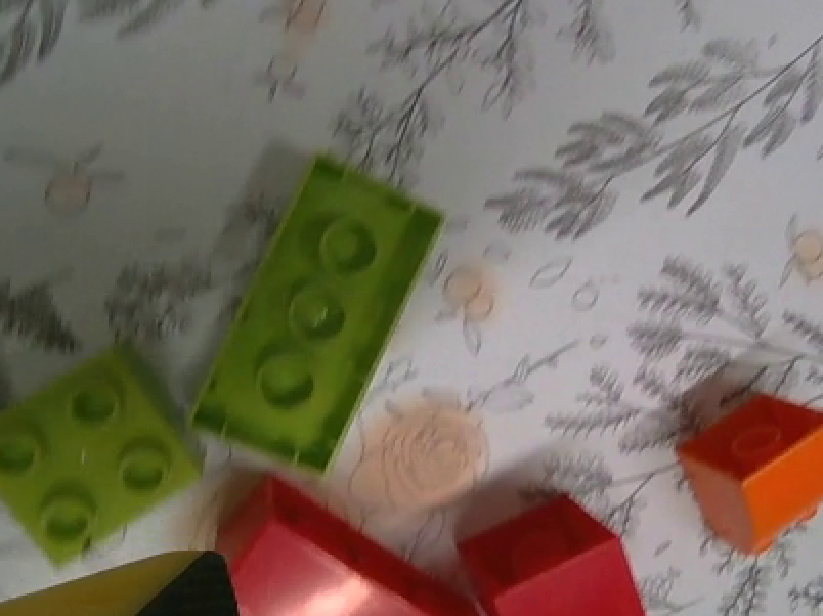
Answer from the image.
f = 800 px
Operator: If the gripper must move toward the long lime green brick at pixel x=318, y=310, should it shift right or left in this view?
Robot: Left
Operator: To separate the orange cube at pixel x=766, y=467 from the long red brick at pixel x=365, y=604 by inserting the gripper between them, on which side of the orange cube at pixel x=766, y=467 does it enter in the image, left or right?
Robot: Left
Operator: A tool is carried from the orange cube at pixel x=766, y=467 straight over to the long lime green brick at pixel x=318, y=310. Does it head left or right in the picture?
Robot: Left
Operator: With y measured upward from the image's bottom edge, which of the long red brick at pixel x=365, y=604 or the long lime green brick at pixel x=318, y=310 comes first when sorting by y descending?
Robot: The long lime green brick
